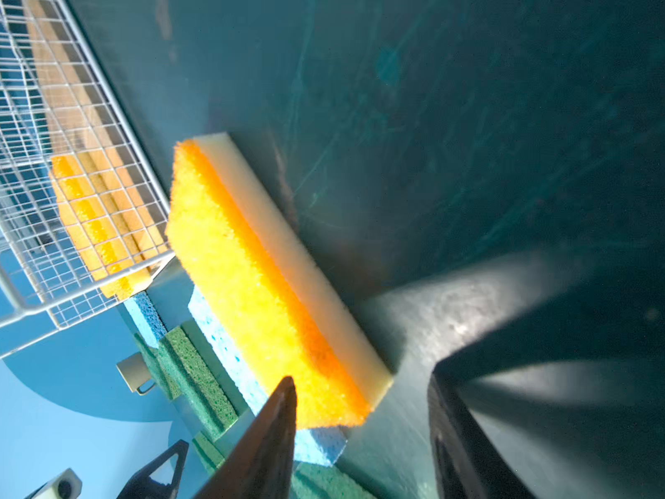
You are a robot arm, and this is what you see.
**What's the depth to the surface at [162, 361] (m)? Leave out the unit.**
0.356

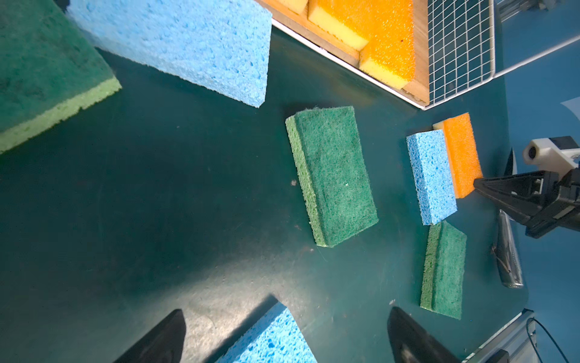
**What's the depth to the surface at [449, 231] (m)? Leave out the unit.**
0.285

